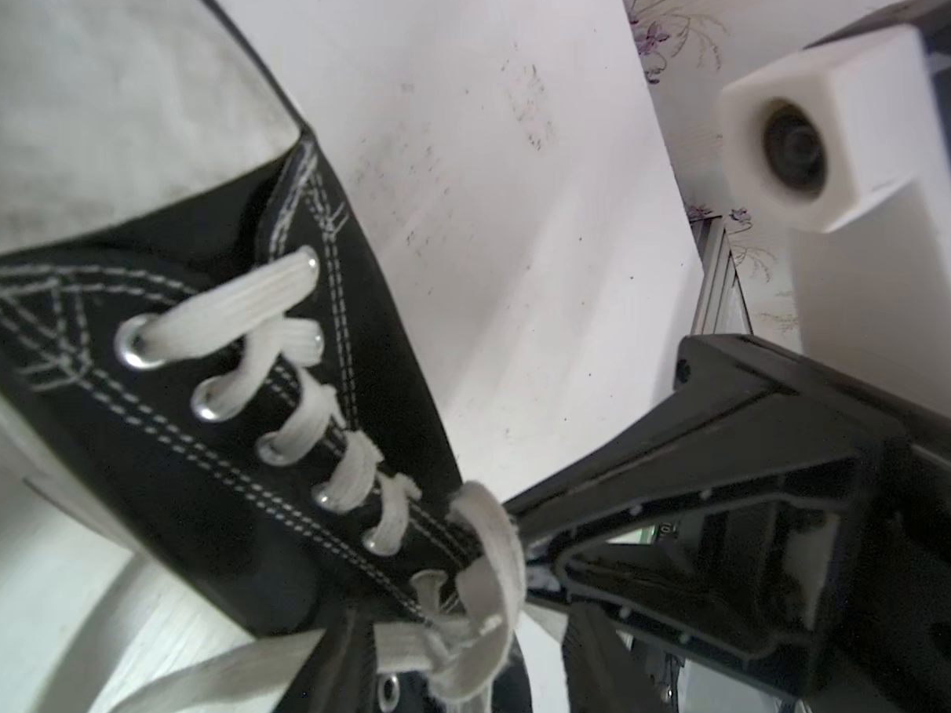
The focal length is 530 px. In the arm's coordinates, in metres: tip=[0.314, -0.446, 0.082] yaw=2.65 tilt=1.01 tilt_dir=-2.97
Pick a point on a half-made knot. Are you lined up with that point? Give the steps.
Half-made knot: pixel (485, 604)
Going straight down, the gripper lands at: (328, 576)
Offset right in the picture ≈ 0.024 m
Offset up in the picture ≈ -0.006 m
Picture right, in the arm's axes = (cos(yaw), sin(yaw)) = (cos(2.65), sin(2.65)) = (-0.882, 0.472)
Picture up, in the arm's axes = (-sin(yaw), cos(yaw)) = (-0.472, -0.882)
Move = offset right · picture right + offset up · picture up = 0.024 · (-0.882, 0.472) + (-0.006) · (-0.472, -0.882) = (-0.018, 0.017) m
Goal = tip + move = (0.314, -0.446) + (-0.018, 0.017) = (0.296, -0.429) m
Distance to move = √((-0.018)² + 0.017²) = 0.025 m
Lined up (within 0.02 m)? 0.025 ≥ 0.02, so no
